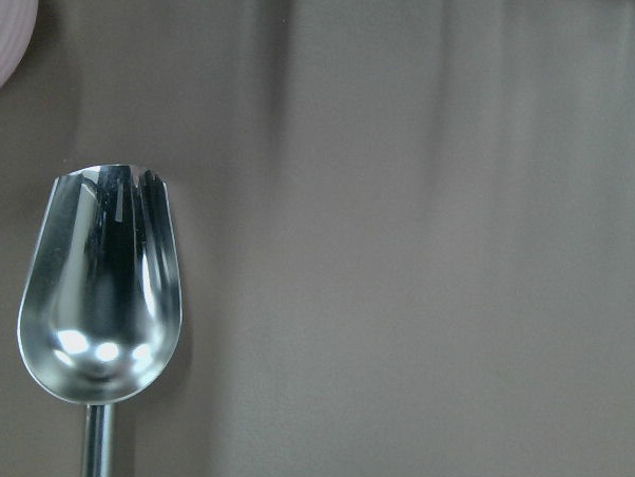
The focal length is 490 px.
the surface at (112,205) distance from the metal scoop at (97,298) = 0.059 meters
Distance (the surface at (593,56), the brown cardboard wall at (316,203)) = Brown cardboard wall not visible
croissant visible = N
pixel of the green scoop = Green scoop not visible
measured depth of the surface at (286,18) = 0.324 meters
